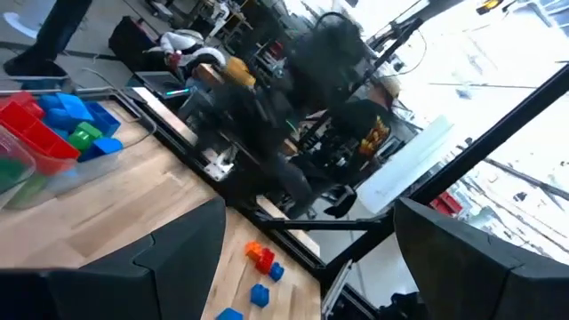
> Which lies at a shorter distance from the camera: the point at (x=512, y=100) or the point at (x=33, y=31)?
the point at (x=33, y=31)
> Please compute the straight-line distance between the point at (x=33, y=31) and the point at (x=62, y=33). Measure in m.
0.73 m
> how far apart the point at (x=228, y=233) and the point at (x=154, y=109)
Measure in m.
0.42 m
> Camera-wise, the point at (x=97, y=30) or the point at (x=228, y=233), which is closer?
the point at (x=228, y=233)
> Which has the larger distance to the camera, the point at (x=447, y=278) or the point at (x=62, y=33)?
the point at (x=62, y=33)
